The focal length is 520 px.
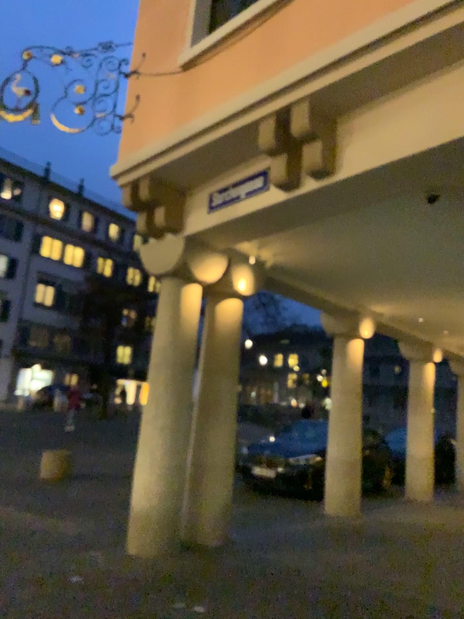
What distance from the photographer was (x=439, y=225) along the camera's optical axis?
448 centimetres

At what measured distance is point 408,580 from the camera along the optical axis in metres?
4.40

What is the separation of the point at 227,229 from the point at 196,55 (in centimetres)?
160

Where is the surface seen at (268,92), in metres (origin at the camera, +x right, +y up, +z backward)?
(0.26, 1.49, -3.69)

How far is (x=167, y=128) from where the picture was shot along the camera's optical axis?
4.83 m

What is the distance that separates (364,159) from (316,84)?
0.58 meters

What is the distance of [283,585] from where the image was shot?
4152 millimetres

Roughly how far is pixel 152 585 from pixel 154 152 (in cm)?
362

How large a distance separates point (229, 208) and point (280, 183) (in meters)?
0.75

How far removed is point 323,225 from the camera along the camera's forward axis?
178 inches

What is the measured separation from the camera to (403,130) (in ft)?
10.8

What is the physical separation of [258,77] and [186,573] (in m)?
3.99

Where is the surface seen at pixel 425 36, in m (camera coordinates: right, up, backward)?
(1.09, 1.49, -2.93)

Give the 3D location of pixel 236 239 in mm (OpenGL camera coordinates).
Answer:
(54, 598, -4930)

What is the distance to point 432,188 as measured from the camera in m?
3.72

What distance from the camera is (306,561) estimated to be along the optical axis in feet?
15.7

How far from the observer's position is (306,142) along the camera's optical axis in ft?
12.2
